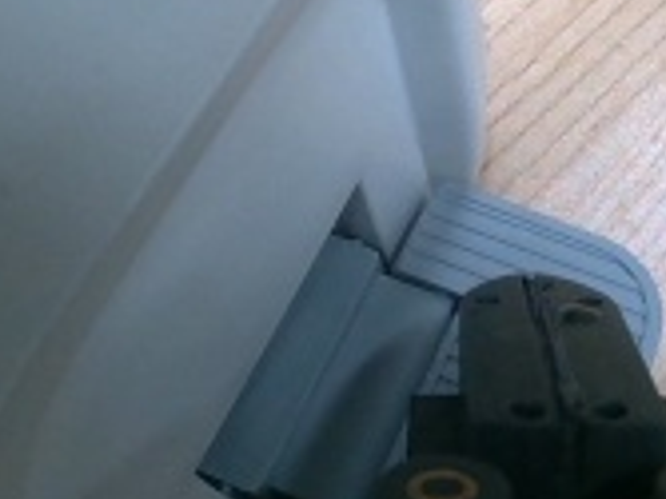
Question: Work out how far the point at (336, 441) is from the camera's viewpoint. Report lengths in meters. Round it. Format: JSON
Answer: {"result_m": 0.09}

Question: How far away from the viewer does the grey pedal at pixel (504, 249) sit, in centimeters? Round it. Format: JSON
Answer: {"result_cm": 11}

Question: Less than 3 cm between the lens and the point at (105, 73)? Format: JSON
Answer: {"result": false}

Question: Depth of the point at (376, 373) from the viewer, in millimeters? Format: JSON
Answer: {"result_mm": 100}

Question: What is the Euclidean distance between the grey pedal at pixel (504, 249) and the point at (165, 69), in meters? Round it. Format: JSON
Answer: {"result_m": 0.06}

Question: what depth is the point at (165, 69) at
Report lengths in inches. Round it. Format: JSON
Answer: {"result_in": 3}

